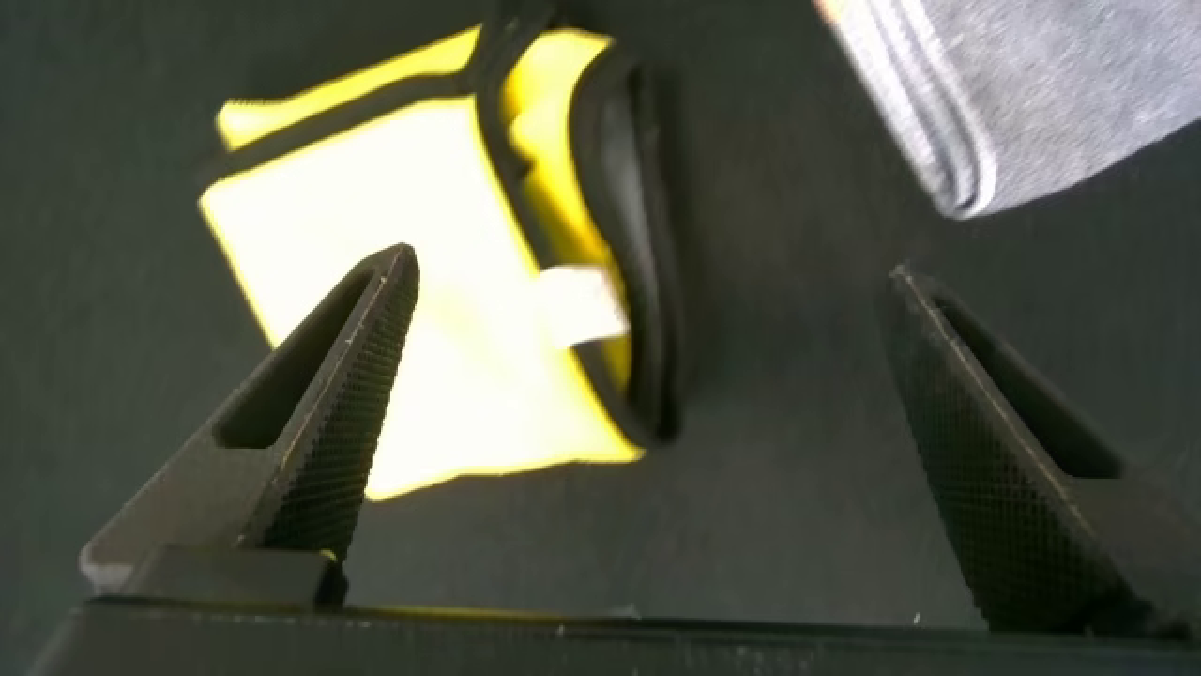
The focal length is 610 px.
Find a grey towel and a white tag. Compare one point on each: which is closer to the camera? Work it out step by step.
Grey towel: at (1027, 87), depth ≈ 21.6 cm
White tag: at (577, 293), depth ≈ 19.5 cm
Comparison: 19.5 < 21.6
Closer to the camera: white tag
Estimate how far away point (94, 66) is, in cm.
24.9
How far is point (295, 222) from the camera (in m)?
0.21
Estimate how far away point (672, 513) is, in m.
0.27
